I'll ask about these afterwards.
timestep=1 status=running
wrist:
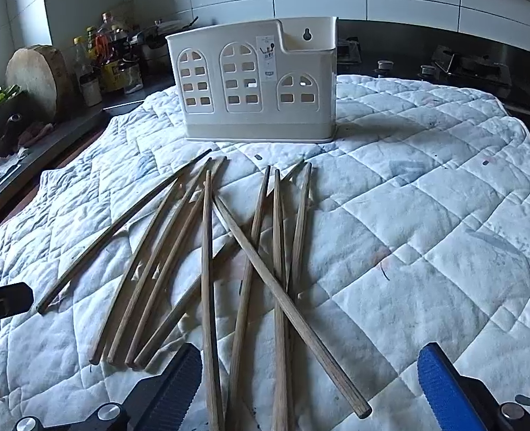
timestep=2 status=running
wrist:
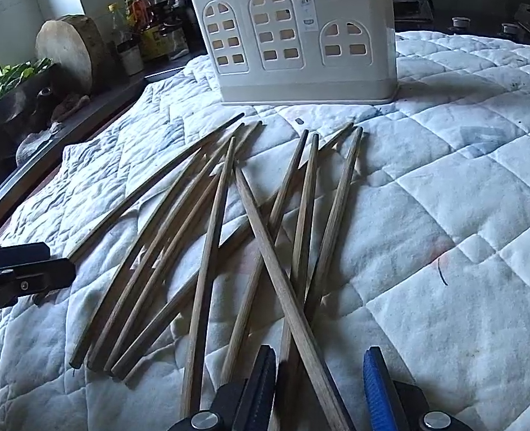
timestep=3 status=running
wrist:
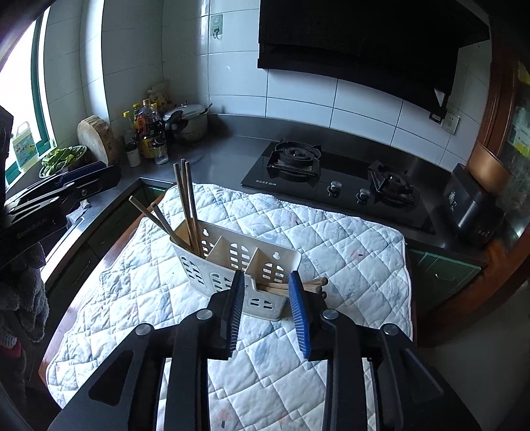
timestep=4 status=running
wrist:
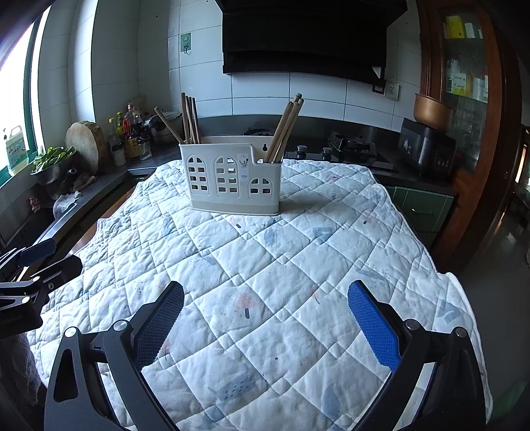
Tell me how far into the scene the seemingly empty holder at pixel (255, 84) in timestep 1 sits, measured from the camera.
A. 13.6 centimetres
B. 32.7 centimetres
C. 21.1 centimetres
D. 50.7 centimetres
B
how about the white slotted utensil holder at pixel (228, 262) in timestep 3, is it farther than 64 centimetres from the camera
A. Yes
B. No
B
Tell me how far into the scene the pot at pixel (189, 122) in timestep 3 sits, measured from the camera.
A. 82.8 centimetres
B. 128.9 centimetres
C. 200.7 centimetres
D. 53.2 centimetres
A
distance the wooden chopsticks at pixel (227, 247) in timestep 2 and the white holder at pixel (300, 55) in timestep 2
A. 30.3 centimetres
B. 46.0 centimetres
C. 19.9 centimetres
C
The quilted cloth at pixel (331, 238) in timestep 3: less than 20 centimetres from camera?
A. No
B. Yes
A
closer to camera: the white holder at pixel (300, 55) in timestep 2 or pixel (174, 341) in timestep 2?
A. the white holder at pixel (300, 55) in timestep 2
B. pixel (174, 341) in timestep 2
B
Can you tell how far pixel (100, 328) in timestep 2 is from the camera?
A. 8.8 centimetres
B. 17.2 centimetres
B
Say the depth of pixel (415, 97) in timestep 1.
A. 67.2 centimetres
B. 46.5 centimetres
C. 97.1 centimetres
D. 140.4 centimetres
B
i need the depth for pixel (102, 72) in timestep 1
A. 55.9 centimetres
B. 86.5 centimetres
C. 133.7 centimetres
B
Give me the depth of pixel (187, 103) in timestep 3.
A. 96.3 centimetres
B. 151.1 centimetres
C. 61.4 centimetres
A
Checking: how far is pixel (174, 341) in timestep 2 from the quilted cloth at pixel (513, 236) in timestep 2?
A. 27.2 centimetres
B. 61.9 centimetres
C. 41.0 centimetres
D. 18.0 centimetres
D
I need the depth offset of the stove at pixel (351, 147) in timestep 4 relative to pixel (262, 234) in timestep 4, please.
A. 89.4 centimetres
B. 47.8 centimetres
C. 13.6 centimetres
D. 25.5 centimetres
B
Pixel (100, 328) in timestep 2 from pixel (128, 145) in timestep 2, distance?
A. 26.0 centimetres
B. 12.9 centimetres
A
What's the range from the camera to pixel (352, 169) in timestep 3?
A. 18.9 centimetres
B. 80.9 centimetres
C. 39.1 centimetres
B
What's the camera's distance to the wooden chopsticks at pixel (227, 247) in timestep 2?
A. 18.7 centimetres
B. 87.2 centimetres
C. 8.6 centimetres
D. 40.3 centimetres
A
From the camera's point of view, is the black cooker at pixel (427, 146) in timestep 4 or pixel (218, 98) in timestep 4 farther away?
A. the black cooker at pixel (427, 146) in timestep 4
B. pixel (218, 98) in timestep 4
B
